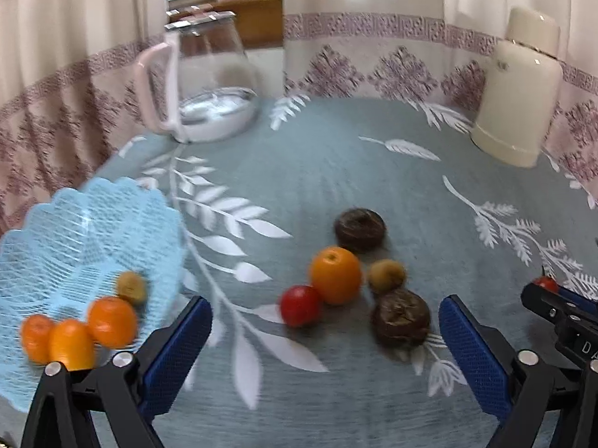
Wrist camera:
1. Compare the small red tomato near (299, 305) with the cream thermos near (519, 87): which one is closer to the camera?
The small red tomato, it seems.
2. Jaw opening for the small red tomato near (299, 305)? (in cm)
About 3 centimetres.
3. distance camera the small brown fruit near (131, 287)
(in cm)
Estimated at 17 centimetres.
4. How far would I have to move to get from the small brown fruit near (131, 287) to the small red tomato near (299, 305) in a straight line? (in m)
Around 0.13 metres.
